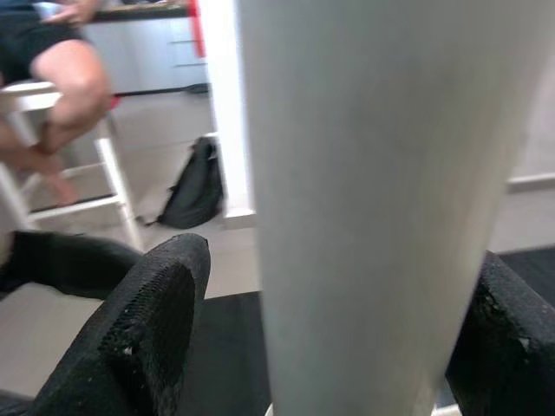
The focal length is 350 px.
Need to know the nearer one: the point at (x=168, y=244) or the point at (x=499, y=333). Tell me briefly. Going with the point at (x=499, y=333).
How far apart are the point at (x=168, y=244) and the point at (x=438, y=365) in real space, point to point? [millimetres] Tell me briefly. Close to 64 mm.
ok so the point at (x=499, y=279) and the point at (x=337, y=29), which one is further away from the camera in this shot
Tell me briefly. The point at (x=499, y=279), I'd say.
